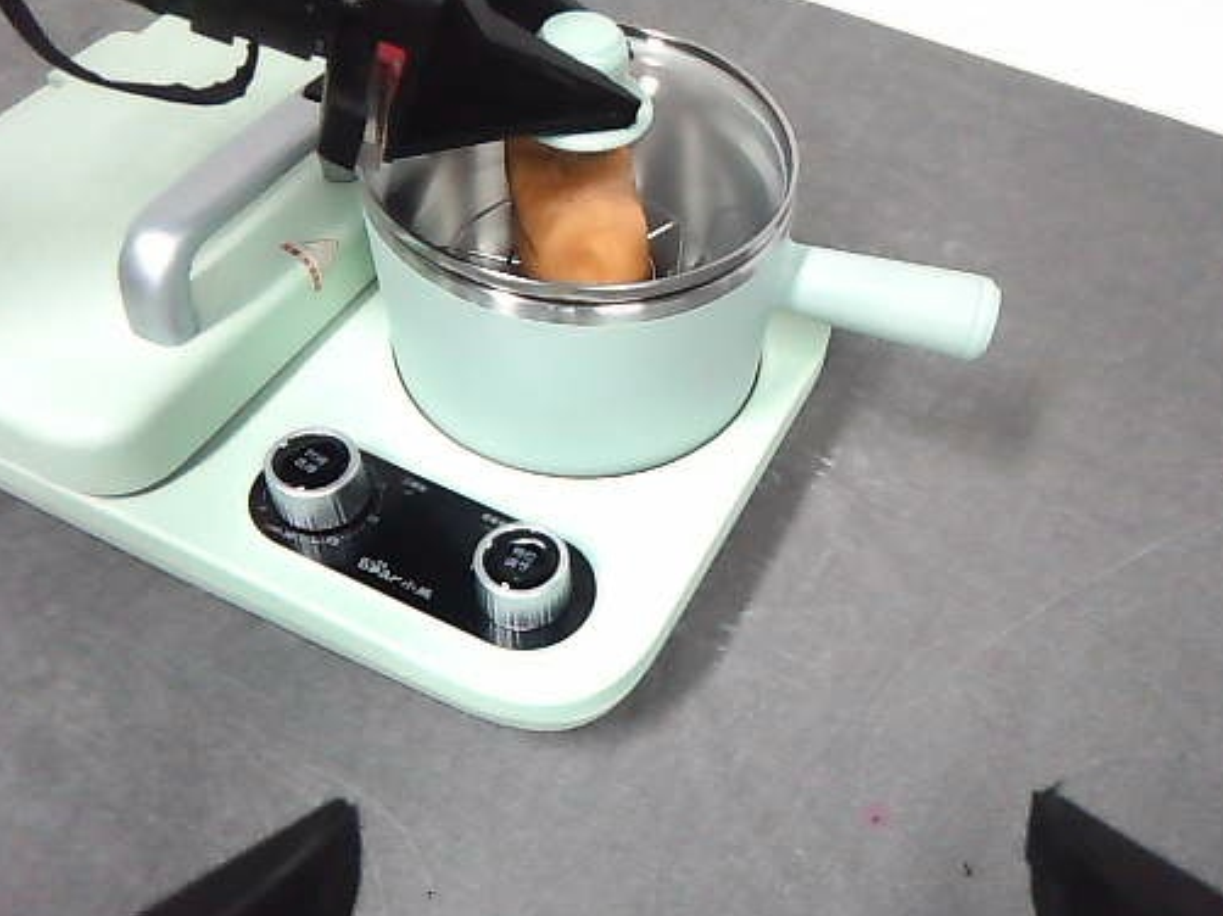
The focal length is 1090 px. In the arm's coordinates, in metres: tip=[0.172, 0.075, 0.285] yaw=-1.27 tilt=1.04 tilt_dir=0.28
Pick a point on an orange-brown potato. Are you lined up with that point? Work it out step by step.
Orange-brown potato: at (578, 220)
Where the gripper would land, going straight down: below the picture
Offset right in the picture ≈ -0.039 m
Offset up in the picture ≈ 0.287 m
Picture right, in the arm's axes = (cos(yaw), sin(yaw)) = (cos(-1.27), sin(-1.27)) = (0.296, -0.955)
Picture up, in the arm's axes = (-sin(yaw), cos(yaw)) = (0.955, 0.296)
Move = offset right · picture right + offset up · picture up = -0.039 · (0.296, -0.955) + 0.287 · (0.955, 0.296) = (0.263, 0.122) m
Target = tip + move = (0.172, 0.075) + (0.263, 0.122) = (0.435, 0.197) m
Length of the move = √(0.263² + 0.122²) = 0.290 m
Lined up (within 0.02 m)? 0.290 ≥ 0.02, so no
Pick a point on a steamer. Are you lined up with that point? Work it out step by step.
Steamer: at (578, 378)
Where the gripper would land, going straight down: below the picture
Offset right in the picture ≈ -0.036 m
Offset up in the picture ≈ 0.233 m
Picture right, in the arm's axes = (cos(yaw), sin(yaw)) = (cos(-1.27), sin(-1.27)) = (0.296, -0.955)
Picture up, in the arm's axes = (-sin(yaw), cos(yaw)) = (0.955, 0.296)
Move = offset right · picture right + offset up · picture up = -0.036 · (0.296, -0.955) + 0.233 · (0.955, 0.296) = (0.212, 0.103) m
Target = tip + move = (0.172, 0.075) + (0.212, 0.103) = (0.384, 0.178) m
Length of the move = √(0.212² + 0.103²) = 0.236 m
Lined up (within 0.02 m)? 0.236 ≥ 0.02, so no
